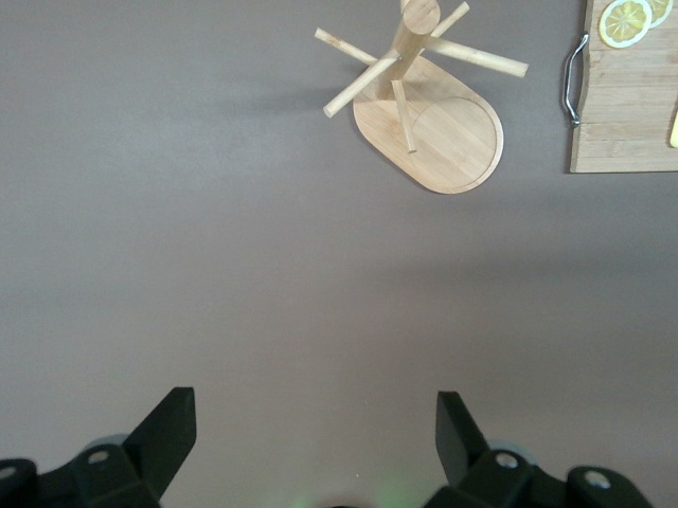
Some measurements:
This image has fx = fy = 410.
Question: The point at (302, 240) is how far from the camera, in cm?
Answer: 59.2 cm

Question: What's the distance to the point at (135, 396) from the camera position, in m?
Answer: 0.646 m

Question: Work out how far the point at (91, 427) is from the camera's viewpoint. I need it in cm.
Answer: 65.8 cm

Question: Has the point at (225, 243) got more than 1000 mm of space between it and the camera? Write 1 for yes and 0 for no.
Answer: 0

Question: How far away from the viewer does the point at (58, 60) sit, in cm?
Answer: 54.0 cm

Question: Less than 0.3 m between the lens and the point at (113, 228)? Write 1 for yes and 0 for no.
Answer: 0

